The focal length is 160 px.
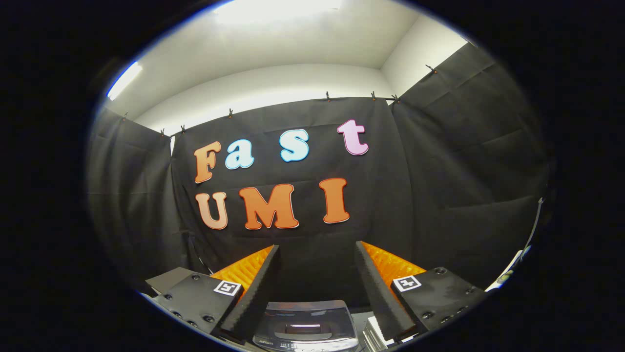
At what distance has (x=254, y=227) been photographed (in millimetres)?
979

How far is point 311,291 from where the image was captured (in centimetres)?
89.8

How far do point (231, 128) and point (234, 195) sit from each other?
0.630 m

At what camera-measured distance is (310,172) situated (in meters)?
1.048

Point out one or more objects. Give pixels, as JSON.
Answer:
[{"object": "washing machine", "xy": [306, 328]}]

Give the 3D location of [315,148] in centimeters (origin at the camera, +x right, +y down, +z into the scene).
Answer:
(-0.9, -23.5, 107.6)

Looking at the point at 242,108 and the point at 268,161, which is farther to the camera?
the point at 242,108

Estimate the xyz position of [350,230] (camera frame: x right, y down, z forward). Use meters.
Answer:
(0.228, 0.398, 0.992)

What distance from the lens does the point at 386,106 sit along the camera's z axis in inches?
45.21

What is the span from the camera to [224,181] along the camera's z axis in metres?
1.020

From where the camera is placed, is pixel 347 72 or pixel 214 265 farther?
pixel 347 72

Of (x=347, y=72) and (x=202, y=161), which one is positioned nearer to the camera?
(x=202, y=161)

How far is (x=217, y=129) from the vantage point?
1.097 m

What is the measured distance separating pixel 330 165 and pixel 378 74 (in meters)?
2.105

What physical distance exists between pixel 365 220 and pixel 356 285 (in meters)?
0.630

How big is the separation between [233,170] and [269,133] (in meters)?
0.414

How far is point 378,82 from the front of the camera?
173.6cm

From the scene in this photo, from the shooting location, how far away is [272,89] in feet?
5.107
